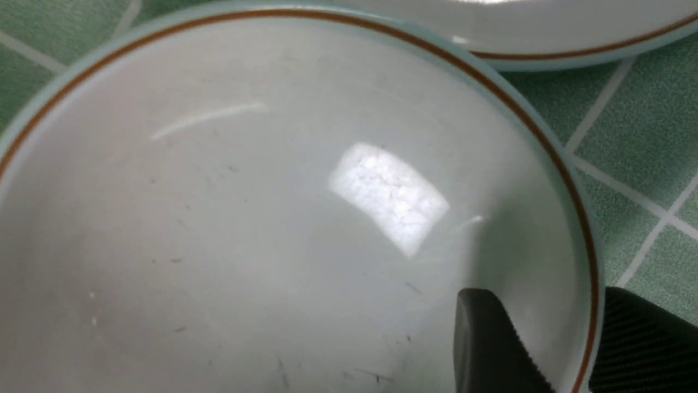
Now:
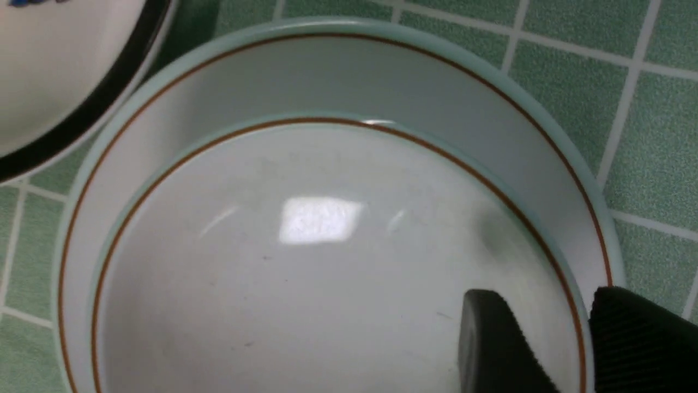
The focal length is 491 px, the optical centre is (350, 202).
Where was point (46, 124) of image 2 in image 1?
out of view
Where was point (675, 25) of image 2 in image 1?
out of view
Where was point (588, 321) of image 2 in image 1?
on the gripper
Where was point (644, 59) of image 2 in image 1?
out of view
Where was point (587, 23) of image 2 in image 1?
out of view
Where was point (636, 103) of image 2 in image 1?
out of view
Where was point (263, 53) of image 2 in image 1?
out of view
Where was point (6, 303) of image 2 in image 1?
out of view
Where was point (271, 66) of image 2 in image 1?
out of view
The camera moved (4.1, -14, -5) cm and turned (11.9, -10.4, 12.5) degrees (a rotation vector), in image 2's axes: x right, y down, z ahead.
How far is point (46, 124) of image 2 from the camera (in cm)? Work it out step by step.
Same point in image 1: out of view, so can't triangulate
Estimated depth: about 15.2 cm
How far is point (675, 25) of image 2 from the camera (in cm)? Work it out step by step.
Same point in image 1: out of view, so can't triangulate
Estimated depth: about 15.2 cm
